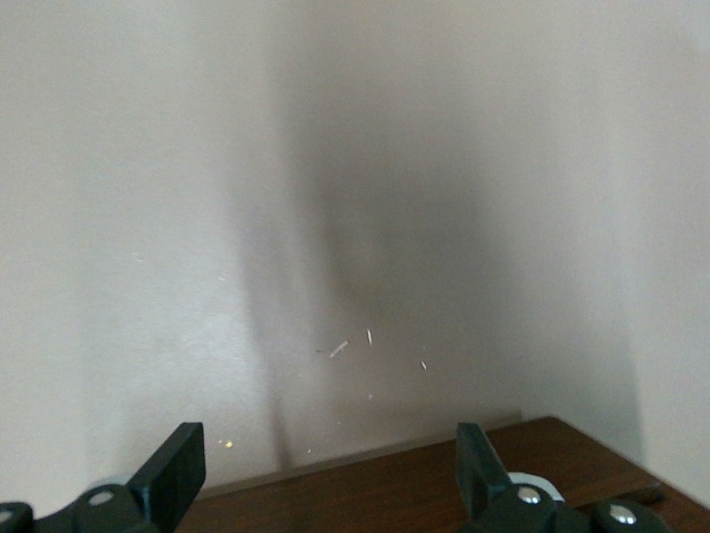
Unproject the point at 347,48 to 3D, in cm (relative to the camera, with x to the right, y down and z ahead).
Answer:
(-0.8, -15.9, 30.4)

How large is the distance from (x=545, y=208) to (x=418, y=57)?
0.15 meters

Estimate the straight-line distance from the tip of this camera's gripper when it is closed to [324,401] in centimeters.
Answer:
14.8

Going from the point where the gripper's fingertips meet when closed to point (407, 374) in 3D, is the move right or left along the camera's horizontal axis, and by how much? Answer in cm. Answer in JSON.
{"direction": "right", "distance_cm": 4.7}

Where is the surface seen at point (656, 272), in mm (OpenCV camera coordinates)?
(246, 1, 352)

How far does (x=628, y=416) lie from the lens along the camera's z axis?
352 mm

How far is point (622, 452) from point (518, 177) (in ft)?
0.80

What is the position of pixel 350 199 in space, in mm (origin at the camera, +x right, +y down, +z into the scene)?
(-6, -51, 308)

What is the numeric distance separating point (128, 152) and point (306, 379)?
194mm

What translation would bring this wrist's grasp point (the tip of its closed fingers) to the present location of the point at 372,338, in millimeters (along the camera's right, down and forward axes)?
(20, -14, 149)

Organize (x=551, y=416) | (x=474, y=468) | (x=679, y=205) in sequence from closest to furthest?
(x=474, y=468) → (x=551, y=416) → (x=679, y=205)

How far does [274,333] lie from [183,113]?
0.16 metres

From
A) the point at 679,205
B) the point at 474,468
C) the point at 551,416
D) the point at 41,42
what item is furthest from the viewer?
the point at 679,205

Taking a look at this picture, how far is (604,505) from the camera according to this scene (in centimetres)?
9.9

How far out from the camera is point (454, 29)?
0.32 m

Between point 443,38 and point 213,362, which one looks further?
point 443,38

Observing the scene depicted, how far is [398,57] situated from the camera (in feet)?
1.02

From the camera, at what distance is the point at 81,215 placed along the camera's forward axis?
27.8cm

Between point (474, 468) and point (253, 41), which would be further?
point (253, 41)

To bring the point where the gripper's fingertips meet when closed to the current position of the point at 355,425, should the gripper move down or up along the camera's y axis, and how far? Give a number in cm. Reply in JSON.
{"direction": "down", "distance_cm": 5.0}

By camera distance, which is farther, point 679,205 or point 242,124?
point 679,205

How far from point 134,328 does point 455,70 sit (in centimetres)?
29.2

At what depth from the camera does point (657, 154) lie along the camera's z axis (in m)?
0.35

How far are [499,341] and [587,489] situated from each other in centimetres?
11.6

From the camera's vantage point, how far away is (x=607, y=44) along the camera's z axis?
339mm

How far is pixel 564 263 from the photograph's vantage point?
0.34 m

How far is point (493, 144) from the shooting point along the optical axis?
0.33 meters
